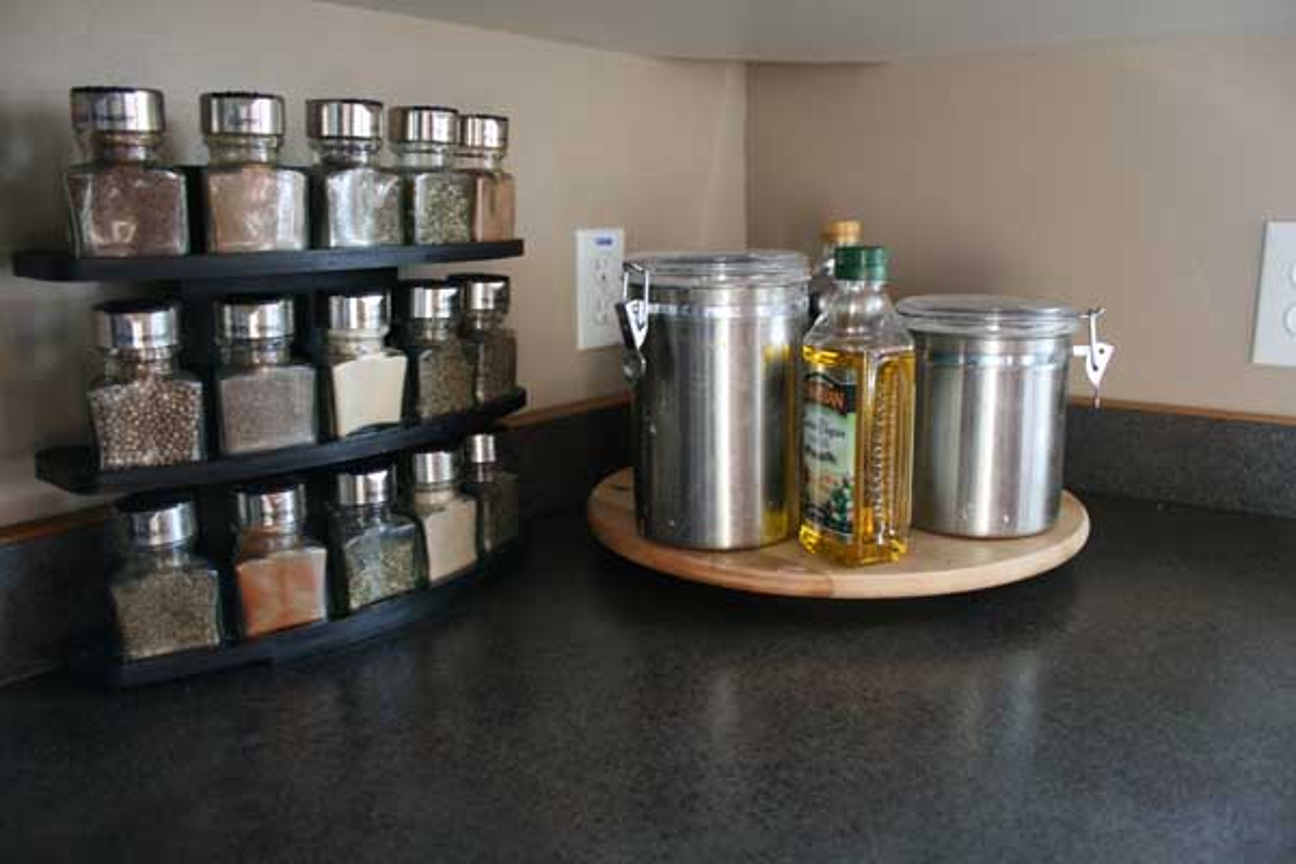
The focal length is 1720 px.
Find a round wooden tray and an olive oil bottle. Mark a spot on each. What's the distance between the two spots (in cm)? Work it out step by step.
Round wooden tray: at (828, 577), depth ≈ 120.8 cm
Olive oil bottle: at (858, 417), depth ≈ 119.9 cm
Offset in the image plane ≈ 11.4 cm
Depth offset = 120.8 − 119.9 = 0.9 cm
Straight-line distance = √(offset in the image plane² + depth offset²) = √(11.4² + 0.9²) = 11.4 cm
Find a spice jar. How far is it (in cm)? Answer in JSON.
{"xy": [124, 178], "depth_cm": 104.9}
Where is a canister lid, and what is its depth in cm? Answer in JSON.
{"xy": [988, 316], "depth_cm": 126.4}
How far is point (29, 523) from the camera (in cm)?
113.2
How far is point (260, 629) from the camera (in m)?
1.135
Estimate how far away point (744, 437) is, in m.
1.237
